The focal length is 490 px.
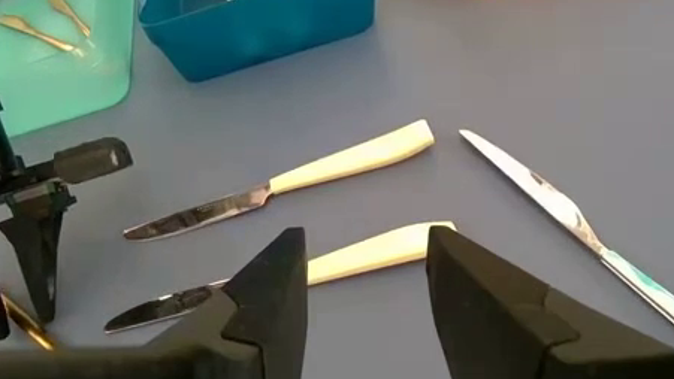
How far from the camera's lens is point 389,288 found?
0.900 feet

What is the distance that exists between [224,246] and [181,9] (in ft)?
0.890

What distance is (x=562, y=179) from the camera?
0.959 feet

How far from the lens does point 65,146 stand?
0.387m

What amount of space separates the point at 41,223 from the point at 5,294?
3.16 inches

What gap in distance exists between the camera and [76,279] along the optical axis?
1.032 feet

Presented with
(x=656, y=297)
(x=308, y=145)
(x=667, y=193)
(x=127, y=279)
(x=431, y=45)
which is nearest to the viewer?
(x=656, y=297)

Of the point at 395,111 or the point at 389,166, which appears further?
the point at 395,111

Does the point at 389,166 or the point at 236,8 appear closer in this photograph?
the point at 389,166

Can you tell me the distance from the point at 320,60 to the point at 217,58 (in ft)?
0.269

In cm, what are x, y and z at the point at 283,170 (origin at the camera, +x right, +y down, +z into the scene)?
(-3.7, -1.3, 33.3)

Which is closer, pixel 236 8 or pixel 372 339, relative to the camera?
pixel 372 339

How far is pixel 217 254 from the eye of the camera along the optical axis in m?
0.306

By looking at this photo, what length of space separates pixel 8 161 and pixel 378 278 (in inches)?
8.73

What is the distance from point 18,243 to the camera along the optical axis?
0.276 metres

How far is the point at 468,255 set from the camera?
3.54 inches

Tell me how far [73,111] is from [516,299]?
1.361 ft

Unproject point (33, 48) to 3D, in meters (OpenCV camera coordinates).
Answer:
(-0.307, -0.143, 0.473)

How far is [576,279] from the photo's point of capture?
0.852 feet

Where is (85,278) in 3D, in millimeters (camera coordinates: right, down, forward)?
(-166, 59, 314)

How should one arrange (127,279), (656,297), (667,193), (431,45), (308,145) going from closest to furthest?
(656,297) → (667,193) → (127,279) → (308,145) → (431,45)

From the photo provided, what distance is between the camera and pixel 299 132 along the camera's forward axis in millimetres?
350

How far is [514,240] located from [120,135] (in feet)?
0.991
